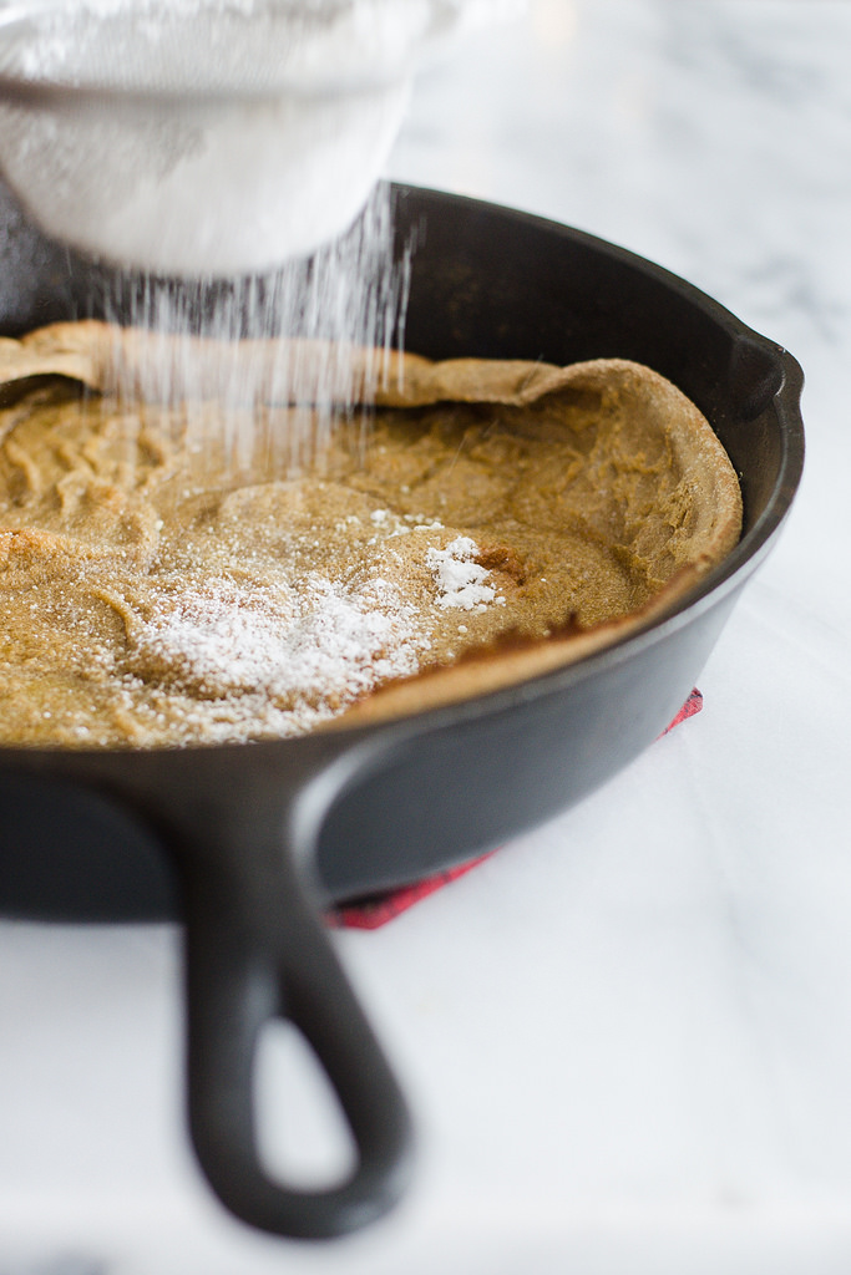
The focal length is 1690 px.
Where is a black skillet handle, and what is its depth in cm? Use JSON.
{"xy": [223, 1040], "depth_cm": 38.6}
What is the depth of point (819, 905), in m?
0.528
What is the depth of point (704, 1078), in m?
0.469
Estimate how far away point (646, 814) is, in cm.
55.3
